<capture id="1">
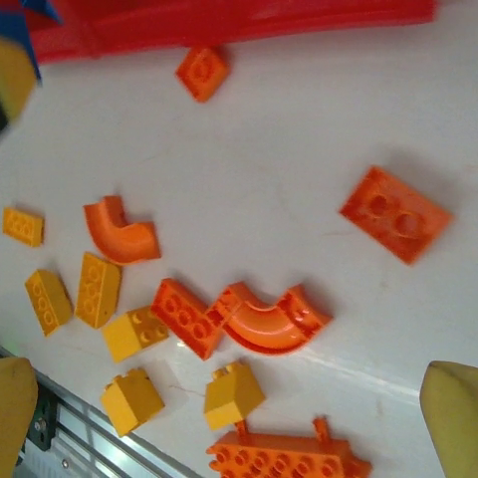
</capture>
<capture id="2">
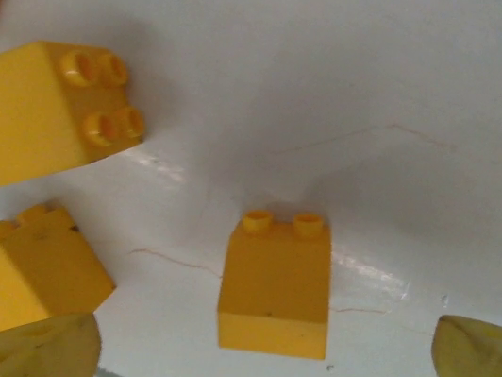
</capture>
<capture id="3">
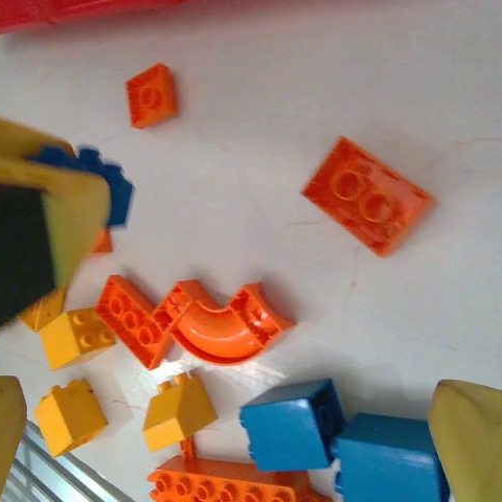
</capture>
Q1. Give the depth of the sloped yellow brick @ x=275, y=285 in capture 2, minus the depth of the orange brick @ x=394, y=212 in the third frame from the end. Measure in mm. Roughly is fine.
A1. -96 mm

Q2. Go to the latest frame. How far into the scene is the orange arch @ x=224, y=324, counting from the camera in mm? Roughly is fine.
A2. roughly 232 mm

